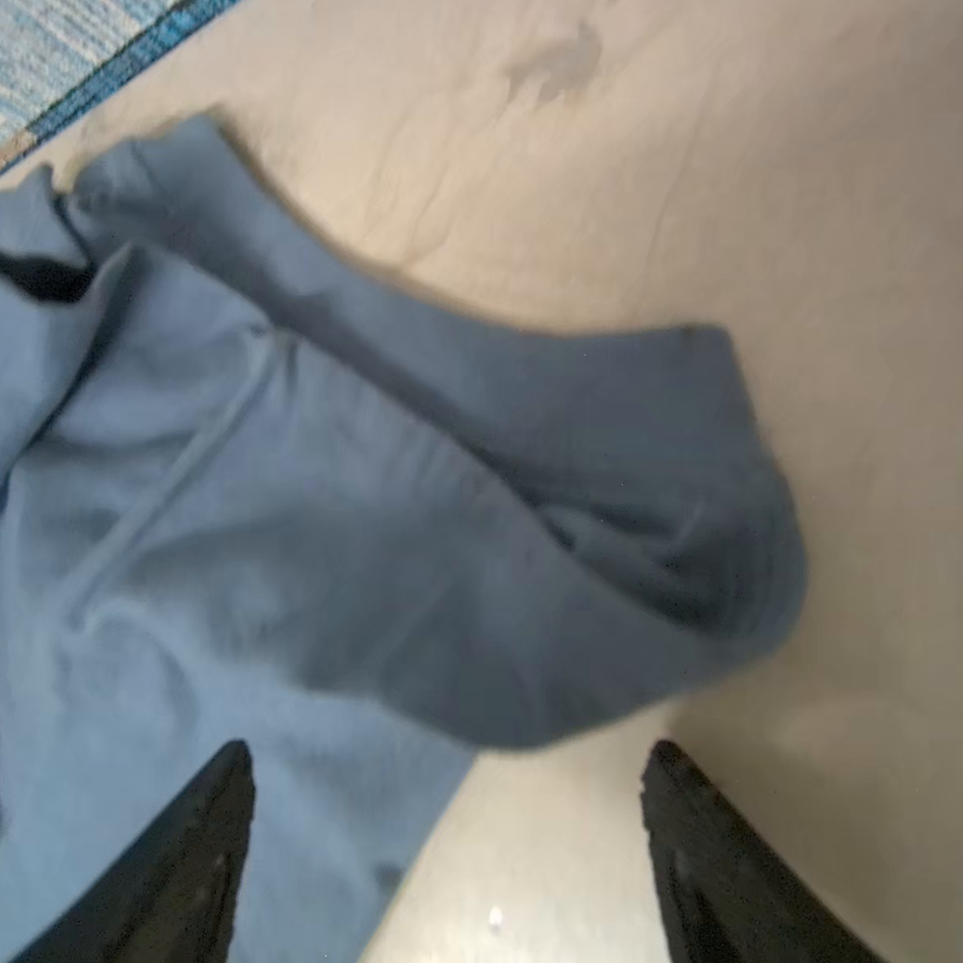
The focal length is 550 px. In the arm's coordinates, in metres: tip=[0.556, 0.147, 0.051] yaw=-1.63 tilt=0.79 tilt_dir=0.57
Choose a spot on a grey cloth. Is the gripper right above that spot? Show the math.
Grey cloth: at (369, 532)
Where the gripper would land: (488, 751)
Error right in the image: about -0.026 m
Error up in the image: about 0.041 m
Image right, in the arm's axes = (cos(yaw), sin(yaw)) = (cos(-1.63), sin(-1.63)) = (-0.059, -0.998)
Image up, in the arm's axes = (-sin(yaw), cos(yaw)) = (0.998, -0.059)
Move = error right * image right + error up * image up = -0.026 * (-0.059, -0.998) + 0.041 * (0.998, -0.059) = (0.042, 0.024) m
Goal = tip + move = (0.556, 0.147) + (0.042, 0.024) = (0.598, 0.171) m
Distance to move = sqrt(0.042^2 + 0.024^2) = 0.048 m
Lined up (within 0.02 m)? 0.048 >= 0.02, so no
